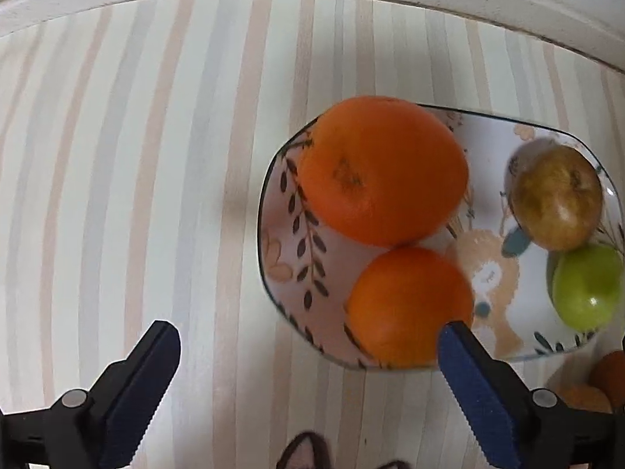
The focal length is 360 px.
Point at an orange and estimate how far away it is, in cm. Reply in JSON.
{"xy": [383, 171], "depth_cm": 14.7}
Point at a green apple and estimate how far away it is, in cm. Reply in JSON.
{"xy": [587, 276], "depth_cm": 17.0}
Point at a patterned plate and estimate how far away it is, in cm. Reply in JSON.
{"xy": [309, 268], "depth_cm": 20.6}
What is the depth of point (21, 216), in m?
0.22
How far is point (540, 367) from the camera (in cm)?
21.2
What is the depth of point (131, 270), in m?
0.21
